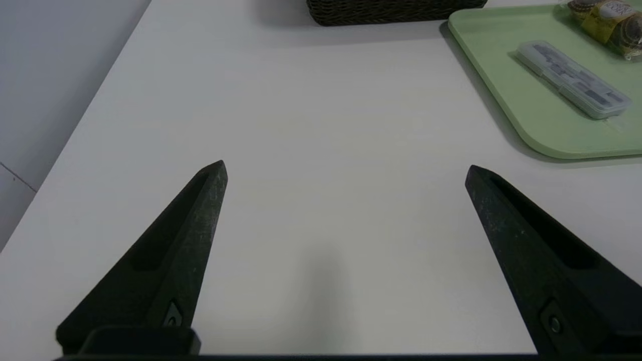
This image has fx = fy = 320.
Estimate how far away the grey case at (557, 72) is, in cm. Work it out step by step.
Real span: about 12.2 cm
Edges: (519, 46), (619, 114)
Apparent span = sqrt((619 - 519)^2 + (114 - 46)^2) = 121 px
Depth = focal length * real span / apparent span = 320 * 12.2 / 121 = 32.3 cm
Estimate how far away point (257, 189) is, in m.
0.263
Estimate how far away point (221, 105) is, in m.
0.334
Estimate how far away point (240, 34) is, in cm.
42.7
